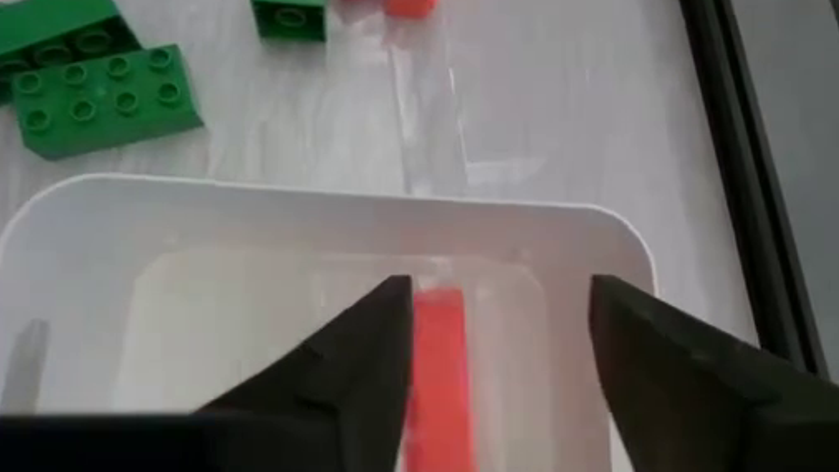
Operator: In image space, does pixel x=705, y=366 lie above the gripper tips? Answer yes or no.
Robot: No.
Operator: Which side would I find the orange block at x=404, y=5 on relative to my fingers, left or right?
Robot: Left, no doubt.
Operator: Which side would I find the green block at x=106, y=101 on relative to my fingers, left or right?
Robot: Left, no doubt.
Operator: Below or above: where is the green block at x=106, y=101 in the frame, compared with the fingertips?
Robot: The green block at x=106, y=101 appears above the fingertips in the frame.
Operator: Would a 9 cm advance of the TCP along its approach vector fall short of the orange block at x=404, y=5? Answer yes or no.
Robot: Yes
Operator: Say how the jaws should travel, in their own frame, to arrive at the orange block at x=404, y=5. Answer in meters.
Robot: It's 0.035 m left, 0.056 m up and 0.192 m forward in the gripper's frame.
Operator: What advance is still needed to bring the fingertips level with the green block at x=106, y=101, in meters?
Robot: 0.126 m.
